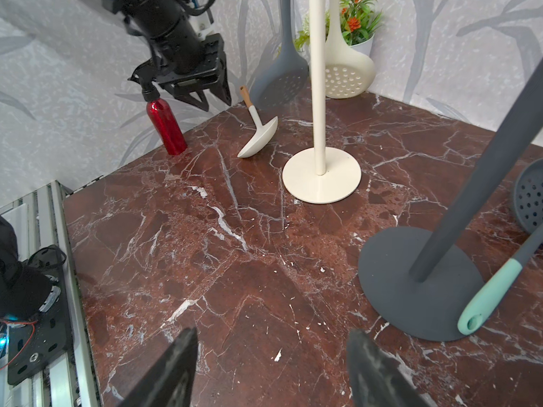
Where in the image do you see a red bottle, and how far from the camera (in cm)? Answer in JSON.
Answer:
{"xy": [167, 129], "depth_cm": 51.6}

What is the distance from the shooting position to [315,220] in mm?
383

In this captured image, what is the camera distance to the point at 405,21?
19.61 inches

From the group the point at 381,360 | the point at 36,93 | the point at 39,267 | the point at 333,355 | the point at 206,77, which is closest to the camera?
the point at 381,360

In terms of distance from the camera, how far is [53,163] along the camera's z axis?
547 mm

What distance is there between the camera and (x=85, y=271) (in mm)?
387

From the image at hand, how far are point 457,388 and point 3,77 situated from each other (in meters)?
0.80

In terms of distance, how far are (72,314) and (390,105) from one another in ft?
2.27

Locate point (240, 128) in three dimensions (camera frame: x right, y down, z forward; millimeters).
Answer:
(-76, -172, 586)

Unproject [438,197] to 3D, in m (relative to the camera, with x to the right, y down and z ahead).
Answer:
(0.260, -0.010, 0.377)

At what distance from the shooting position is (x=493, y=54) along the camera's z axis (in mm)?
423

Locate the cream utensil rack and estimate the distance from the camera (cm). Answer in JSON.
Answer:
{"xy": [317, 79], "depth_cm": 32.3}

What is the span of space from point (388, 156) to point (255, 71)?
50.2 centimetres

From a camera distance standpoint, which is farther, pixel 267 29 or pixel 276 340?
pixel 267 29

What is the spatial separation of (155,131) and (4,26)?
0.985 feet

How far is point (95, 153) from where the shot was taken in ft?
1.93

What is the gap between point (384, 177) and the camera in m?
0.42

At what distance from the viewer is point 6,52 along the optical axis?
42.6cm

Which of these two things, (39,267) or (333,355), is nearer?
(333,355)
